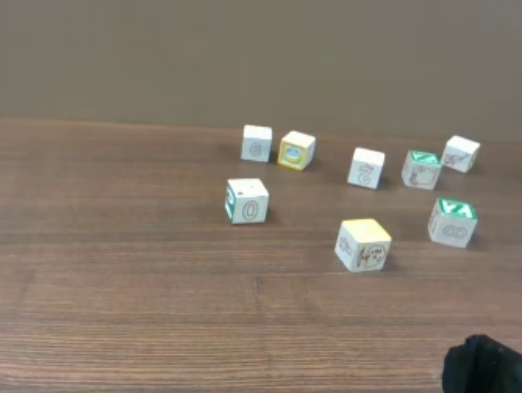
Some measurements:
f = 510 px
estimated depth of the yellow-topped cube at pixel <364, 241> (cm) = 39
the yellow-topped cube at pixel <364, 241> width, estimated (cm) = 4
